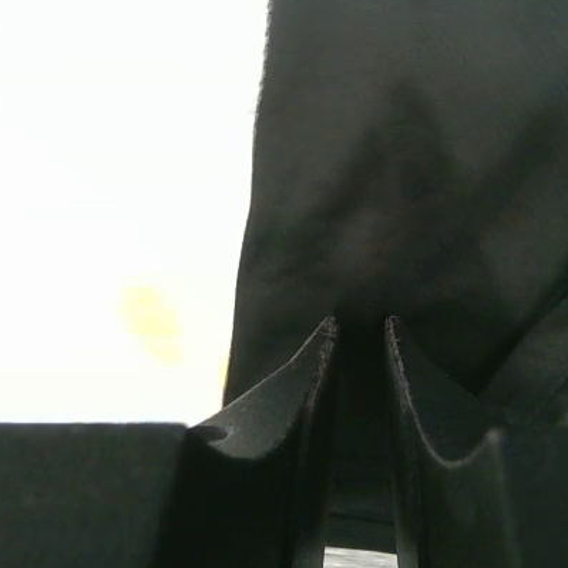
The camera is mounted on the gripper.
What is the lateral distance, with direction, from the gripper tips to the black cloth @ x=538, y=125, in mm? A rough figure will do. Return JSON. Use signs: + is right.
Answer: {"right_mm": 41}
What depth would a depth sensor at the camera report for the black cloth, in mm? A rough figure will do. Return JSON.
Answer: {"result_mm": 127}
